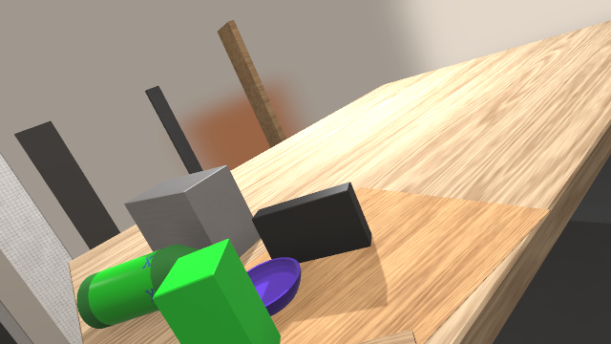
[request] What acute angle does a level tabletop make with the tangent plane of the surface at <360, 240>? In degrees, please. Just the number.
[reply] 90
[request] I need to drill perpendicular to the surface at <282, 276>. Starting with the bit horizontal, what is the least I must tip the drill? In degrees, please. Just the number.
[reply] 88
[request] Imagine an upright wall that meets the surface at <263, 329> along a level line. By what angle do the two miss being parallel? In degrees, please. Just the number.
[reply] 0
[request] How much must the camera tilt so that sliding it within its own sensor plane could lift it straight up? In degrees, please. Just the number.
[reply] 15
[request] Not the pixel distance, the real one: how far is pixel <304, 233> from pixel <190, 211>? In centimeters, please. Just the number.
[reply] 13.7
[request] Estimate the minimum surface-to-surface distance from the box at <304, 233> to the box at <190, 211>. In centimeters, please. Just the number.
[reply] 6.9
